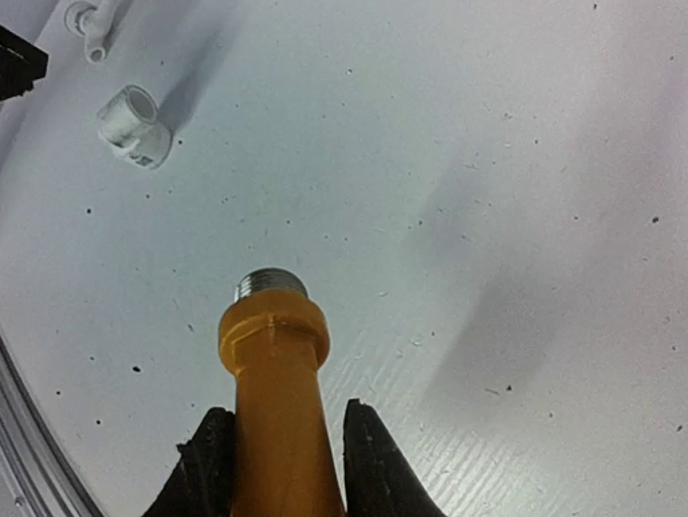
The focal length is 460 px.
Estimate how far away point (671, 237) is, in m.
0.154
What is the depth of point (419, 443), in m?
0.190
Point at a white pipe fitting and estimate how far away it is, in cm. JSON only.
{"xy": [140, 140], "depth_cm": 30.9}
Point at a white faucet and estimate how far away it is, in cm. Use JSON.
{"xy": [89, 20], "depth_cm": 42.6}
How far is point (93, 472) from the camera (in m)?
0.297
